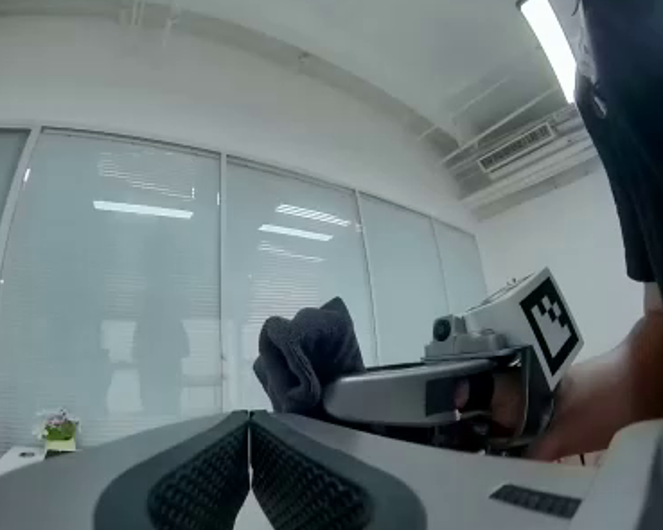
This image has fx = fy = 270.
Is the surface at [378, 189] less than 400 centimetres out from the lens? yes
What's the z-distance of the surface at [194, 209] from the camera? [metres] 1.254 metres
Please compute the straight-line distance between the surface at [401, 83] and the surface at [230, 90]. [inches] 58.8 inches
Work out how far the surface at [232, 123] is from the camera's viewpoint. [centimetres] 154.4 centimetres
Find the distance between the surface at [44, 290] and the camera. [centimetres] 71.7 centimetres
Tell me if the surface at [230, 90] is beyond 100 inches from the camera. no
